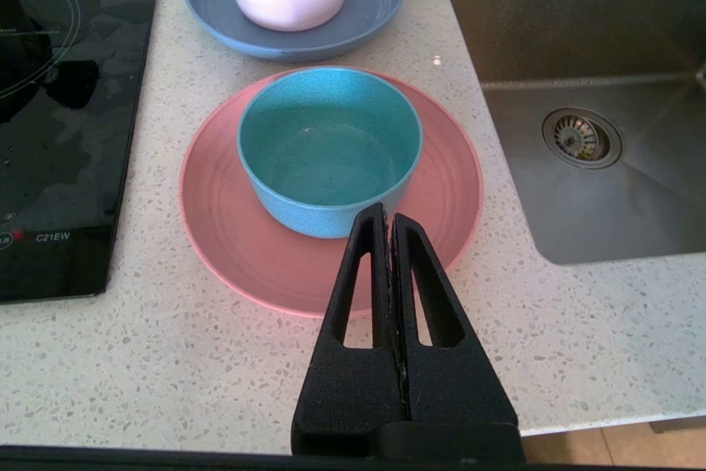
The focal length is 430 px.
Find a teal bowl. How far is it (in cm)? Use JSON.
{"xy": [331, 137], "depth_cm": 31.5}
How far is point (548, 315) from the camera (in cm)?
27.9
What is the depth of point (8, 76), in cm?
35.9
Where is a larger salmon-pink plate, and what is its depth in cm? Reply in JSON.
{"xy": [275, 263], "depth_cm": 28.1}
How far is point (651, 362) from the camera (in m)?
0.27
